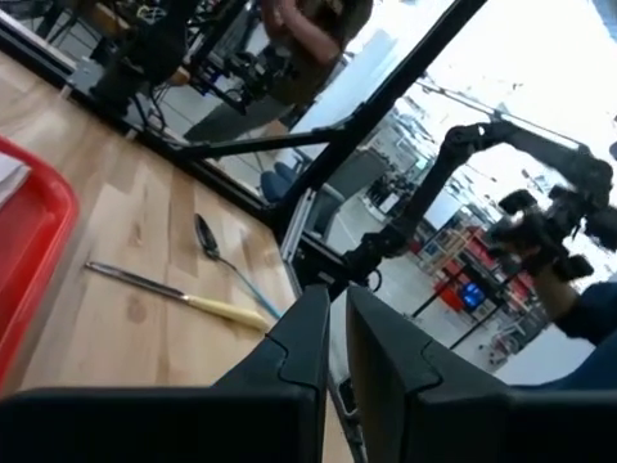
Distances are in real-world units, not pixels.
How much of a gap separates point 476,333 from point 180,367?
388.8 cm

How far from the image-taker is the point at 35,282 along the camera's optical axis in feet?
0.946

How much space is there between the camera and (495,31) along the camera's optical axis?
12.183 feet

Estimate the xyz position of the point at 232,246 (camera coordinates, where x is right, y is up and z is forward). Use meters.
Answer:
(-0.118, -0.023, 0.643)

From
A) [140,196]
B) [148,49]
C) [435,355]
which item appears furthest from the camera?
[148,49]

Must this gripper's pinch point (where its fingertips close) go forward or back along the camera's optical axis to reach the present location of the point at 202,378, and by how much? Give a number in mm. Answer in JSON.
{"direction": "forward", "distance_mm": 258}

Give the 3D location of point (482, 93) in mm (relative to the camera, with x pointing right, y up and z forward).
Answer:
(1618, 1284, 3883)

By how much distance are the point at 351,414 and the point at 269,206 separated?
47.7 centimetres

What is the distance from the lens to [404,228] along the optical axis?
919 millimetres

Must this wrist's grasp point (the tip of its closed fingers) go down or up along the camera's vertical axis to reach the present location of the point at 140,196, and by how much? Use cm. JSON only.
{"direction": "up", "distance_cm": 6.8}

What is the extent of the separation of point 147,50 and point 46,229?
15.01 inches

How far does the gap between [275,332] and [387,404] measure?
2.4cm

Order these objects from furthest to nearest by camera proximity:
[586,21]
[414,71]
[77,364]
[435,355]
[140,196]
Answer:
[586,21] → [414,71] → [140,196] → [77,364] → [435,355]

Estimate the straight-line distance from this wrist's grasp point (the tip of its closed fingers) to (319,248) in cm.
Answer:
81.1

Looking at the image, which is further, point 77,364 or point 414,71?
point 414,71

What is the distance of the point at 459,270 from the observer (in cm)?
397.7

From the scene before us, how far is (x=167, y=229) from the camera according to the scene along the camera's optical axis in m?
0.538

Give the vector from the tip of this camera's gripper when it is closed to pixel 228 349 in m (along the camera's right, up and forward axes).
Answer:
(-0.092, -0.101, 0.319)

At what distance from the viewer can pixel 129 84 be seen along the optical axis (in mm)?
661

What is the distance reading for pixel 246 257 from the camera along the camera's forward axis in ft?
2.126

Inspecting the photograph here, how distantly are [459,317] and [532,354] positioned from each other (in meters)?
0.865

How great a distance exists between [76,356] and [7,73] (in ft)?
1.547

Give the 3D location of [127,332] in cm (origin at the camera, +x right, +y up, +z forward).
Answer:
(-15.3, -8.5, 34.8)

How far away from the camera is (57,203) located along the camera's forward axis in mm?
388

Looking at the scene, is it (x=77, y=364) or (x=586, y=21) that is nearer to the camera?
(x=77, y=364)

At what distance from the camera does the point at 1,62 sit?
574 millimetres

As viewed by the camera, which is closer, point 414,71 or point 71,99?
point 71,99
